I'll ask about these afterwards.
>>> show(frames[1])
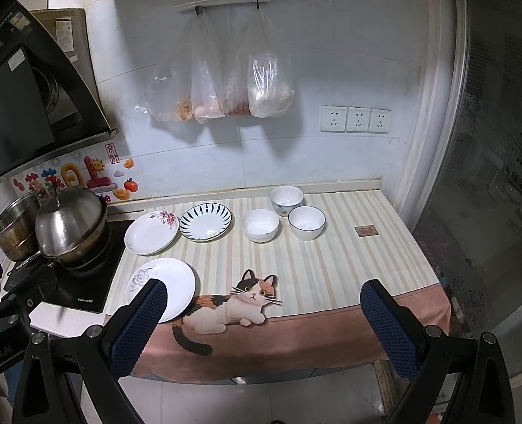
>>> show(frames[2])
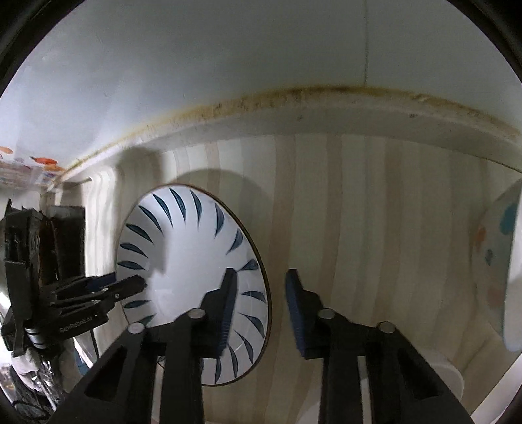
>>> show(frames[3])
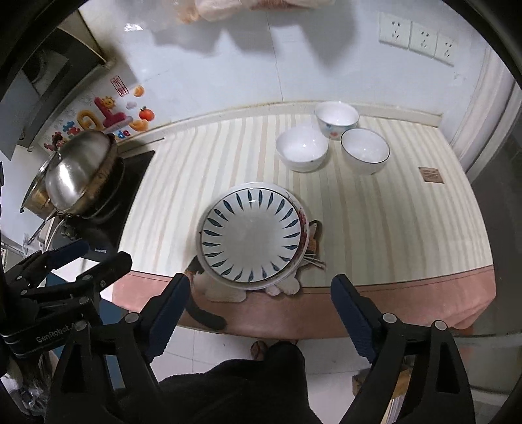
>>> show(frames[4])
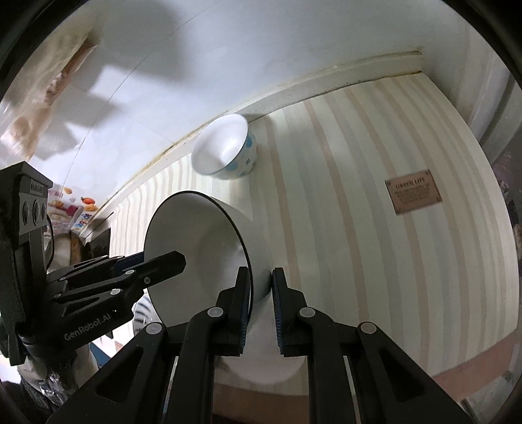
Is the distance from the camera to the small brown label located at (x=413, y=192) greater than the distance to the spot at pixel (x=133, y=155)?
No
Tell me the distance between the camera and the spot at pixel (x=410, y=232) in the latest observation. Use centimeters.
18.7
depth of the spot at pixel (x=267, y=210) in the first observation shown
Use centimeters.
71.5
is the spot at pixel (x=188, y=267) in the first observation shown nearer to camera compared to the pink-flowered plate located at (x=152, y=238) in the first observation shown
Yes
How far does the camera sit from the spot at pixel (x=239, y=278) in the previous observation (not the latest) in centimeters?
30.7
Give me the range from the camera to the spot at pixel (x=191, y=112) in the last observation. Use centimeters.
30.8
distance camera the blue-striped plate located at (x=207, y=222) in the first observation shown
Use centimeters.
75.1
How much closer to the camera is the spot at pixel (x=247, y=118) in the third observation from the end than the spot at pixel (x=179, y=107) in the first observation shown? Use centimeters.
41.8
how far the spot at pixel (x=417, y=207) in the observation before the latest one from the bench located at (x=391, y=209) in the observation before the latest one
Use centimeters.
6.6
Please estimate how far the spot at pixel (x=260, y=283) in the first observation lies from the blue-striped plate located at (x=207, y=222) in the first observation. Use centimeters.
29.2
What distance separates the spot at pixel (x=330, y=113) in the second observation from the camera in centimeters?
10.6
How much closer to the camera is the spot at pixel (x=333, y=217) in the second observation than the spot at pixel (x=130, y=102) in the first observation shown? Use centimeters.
43.9
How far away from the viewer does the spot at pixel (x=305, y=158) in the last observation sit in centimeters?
27.5
